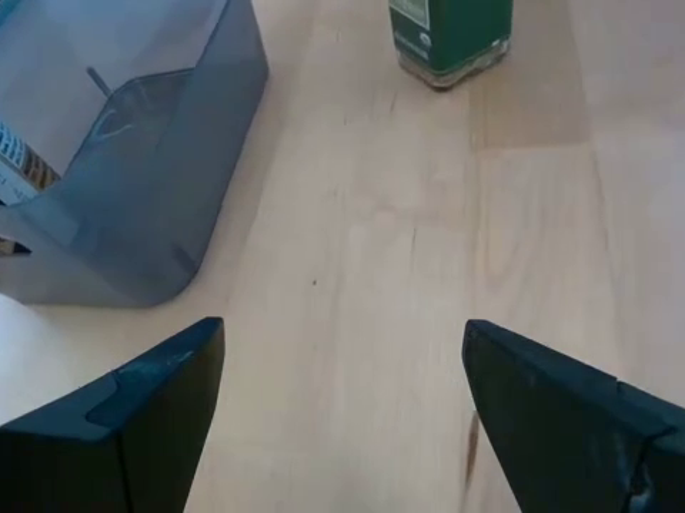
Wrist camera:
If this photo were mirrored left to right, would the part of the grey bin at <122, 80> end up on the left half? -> No.
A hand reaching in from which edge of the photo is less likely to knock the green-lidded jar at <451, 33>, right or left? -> Left.
